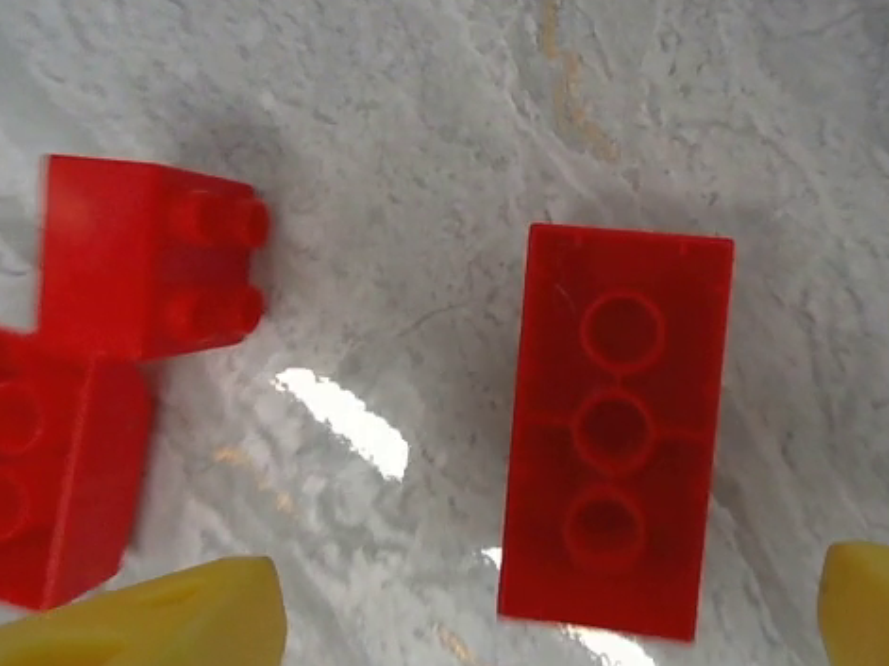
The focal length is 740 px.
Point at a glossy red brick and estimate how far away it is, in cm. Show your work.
Position in the image: (625, 308)
Opposite edges: (595, 625), (632, 233)
Span in pixels = sqrt((632 - 595)^2 + (625 - 233)^2) = 394 px
Real span ≈ 6.2 cm
Distance = focal length * real span / span in pixels = 740 * 6.2 / 394 = 11.6 cm
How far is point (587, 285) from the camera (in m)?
0.116
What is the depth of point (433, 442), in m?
0.142
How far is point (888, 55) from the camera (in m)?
0.129
